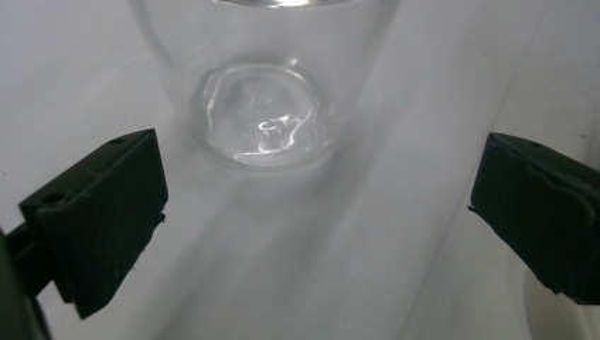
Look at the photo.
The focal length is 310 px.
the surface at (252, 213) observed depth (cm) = 13.5
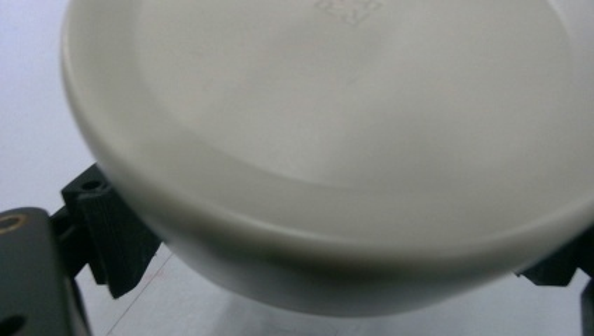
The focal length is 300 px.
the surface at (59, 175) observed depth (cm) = 18.3
